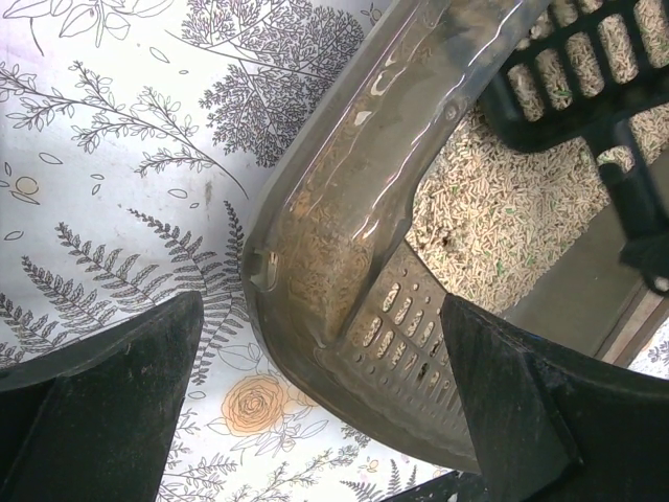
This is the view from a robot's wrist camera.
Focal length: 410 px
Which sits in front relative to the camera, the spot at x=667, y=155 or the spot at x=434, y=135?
the spot at x=434, y=135
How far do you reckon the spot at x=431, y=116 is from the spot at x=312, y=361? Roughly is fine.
4 in
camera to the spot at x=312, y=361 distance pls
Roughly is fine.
6 in
